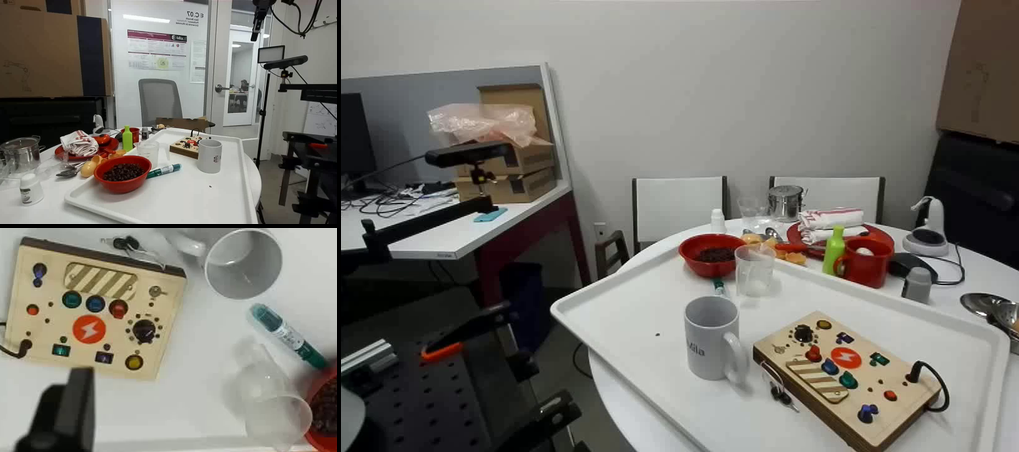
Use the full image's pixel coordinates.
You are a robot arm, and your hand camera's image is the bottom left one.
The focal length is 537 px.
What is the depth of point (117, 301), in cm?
63.1
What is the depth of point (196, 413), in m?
0.749
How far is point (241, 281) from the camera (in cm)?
62.6
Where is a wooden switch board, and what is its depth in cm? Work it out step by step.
Pixel: (48, 337)
Edges: (10, 295), (173, 328)
Span in the image = sqrt((173 - 10)^2 + (328 - 295)^2) = 166 px
True span ≈ 19.7 cm
Depth = focal length * true span / span in the image = 537 * 19.7 / 166 = 63.7 cm
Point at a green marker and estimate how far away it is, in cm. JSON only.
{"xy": [288, 337], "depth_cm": 67.4}
